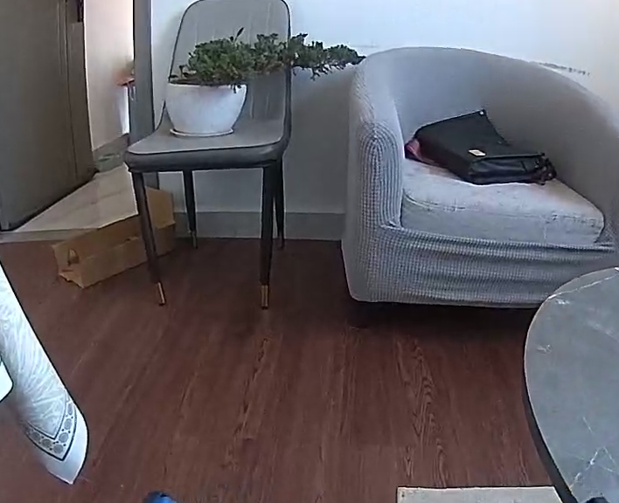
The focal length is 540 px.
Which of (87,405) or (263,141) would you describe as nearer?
(87,405)

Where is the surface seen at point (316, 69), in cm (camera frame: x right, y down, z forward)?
(1.1, -50.6, 143.0)

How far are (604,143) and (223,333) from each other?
40.98 inches

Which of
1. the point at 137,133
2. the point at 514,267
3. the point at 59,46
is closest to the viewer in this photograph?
the point at 514,267

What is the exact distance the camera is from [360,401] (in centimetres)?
106.7

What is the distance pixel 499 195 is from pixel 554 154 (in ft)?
1.03

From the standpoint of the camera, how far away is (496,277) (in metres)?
1.16

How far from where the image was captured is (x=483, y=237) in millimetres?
1119

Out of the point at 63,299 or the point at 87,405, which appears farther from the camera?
the point at 63,299

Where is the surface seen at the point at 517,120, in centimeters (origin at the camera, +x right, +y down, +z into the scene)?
(57.9, -39.5, 143.7)

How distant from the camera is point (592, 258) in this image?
1123 millimetres

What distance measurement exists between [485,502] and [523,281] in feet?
1.79

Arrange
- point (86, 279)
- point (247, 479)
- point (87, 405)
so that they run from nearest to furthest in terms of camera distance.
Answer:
point (247, 479) < point (87, 405) < point (86, 279)

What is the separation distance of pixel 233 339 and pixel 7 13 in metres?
1.81

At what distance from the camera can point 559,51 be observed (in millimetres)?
1512

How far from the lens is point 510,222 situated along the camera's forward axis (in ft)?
3.63

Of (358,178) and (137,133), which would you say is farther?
(137,133)

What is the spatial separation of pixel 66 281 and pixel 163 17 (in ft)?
2.96

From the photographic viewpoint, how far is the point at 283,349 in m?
1.24

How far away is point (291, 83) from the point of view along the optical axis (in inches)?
63.99

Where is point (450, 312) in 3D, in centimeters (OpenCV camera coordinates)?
(37.7, 15.8, 139.7)

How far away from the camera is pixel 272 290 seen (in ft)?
4.99

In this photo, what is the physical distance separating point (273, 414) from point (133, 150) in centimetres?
74.9
